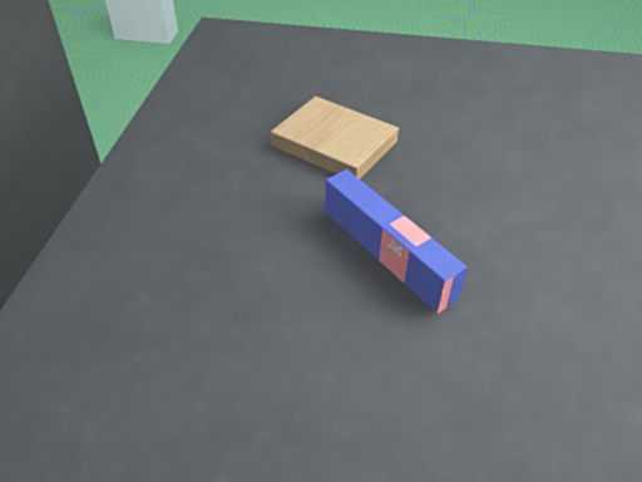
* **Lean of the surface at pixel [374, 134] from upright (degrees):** 90 deg
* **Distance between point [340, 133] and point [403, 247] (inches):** 7 inches
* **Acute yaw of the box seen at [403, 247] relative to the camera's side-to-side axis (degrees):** 53 deg
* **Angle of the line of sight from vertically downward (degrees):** 44 deg
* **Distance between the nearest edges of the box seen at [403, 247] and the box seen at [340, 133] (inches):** 1 inch
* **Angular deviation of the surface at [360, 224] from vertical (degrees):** 0 deg
